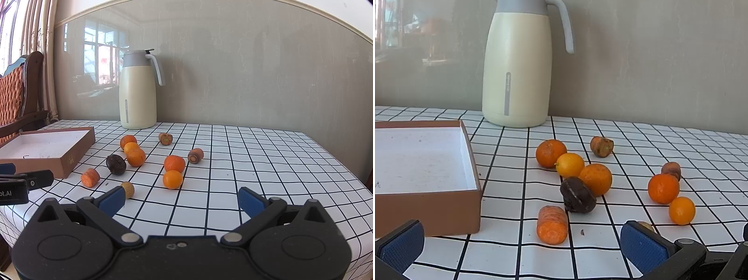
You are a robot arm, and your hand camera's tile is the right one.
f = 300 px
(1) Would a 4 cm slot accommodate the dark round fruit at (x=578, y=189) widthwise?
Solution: yep
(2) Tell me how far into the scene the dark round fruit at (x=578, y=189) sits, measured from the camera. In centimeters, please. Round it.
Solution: ~30 cm
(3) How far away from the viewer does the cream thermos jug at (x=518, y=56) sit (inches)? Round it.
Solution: ~20 in
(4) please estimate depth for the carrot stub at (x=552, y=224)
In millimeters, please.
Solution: ~255 mm
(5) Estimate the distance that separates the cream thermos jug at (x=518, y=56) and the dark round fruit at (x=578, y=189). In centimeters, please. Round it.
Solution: ~31 cm
